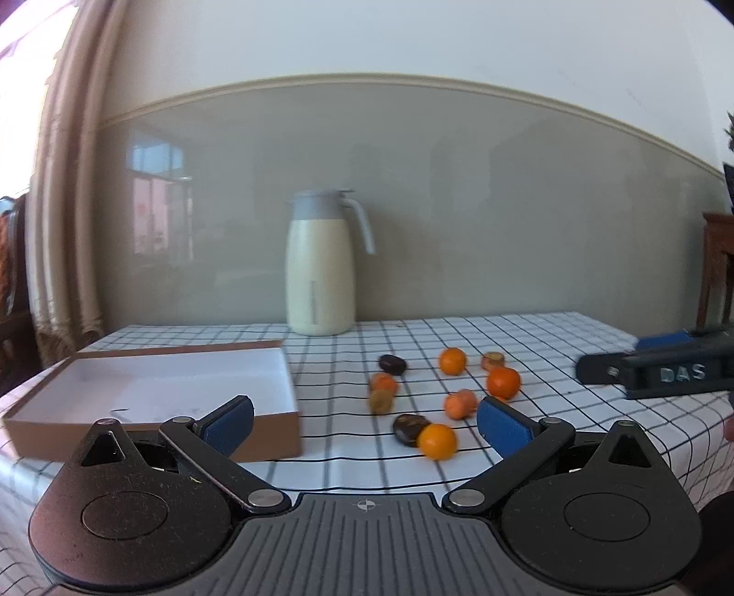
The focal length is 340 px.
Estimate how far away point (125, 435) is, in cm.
7.4
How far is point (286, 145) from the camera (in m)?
0.67
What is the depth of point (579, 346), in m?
0.54
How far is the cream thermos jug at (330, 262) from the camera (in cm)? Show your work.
Actual size ≈ 26.8 cm
Edges: (330, 189), (330, 335)
Size in the image = 335 − 189 = 146 px
Distance = focal length × actual size / size in the image = 340 × 26.8 / 146 = 62.4 cm
